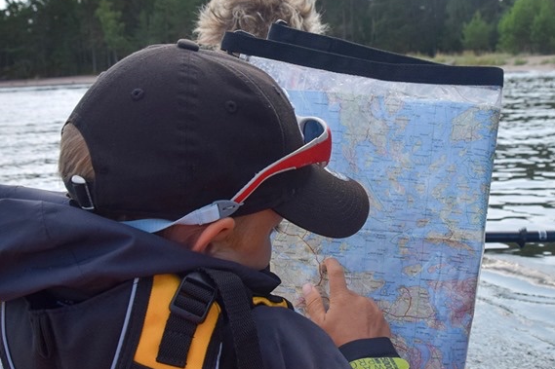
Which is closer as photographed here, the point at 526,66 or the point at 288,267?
the point at 288,267

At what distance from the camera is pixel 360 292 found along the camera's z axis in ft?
6.92

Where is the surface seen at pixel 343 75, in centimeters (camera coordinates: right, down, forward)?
(18, -29, 209)

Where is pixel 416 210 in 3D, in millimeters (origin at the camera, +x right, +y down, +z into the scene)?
(374, 71, 2051)

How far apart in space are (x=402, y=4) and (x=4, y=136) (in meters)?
63.8

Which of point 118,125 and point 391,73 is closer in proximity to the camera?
point 118,125

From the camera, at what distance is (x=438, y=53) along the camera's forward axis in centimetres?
7573

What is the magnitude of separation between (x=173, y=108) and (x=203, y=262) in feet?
0.85

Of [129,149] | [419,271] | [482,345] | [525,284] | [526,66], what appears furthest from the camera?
[526,66]

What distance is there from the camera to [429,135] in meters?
2.01

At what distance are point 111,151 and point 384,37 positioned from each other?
79.4 m

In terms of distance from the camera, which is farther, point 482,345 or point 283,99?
point 482,345

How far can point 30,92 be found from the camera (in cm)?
5956

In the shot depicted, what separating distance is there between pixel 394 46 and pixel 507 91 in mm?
50128

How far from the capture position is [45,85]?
75.9 m

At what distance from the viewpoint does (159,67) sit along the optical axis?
1296 mm

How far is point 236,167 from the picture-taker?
1.31m

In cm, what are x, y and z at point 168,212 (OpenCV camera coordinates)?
(-19, 5, 132)

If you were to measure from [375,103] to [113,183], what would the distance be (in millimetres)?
970

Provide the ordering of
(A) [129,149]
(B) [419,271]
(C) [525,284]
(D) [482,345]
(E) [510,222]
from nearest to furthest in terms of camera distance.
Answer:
1. (A) [129,149]
2. (B) [419,271]
3. (D) [482,345]
4. (C) [525,284]
5. (E) [510,222]

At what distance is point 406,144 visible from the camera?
2043 mm

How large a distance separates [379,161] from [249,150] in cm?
84

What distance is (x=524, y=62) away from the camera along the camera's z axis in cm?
5363
